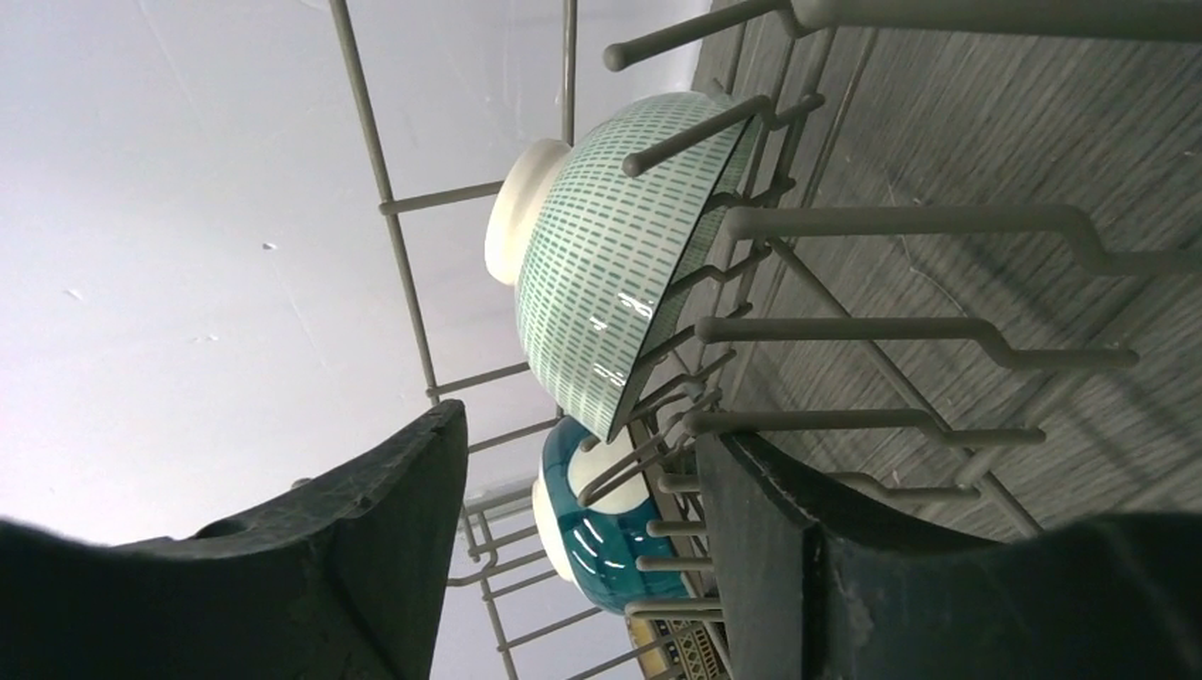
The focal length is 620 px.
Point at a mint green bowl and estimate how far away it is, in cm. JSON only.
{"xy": [624, 233], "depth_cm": 14.0}
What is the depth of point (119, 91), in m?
0.256
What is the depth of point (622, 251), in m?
0.139
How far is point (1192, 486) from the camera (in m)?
0.145
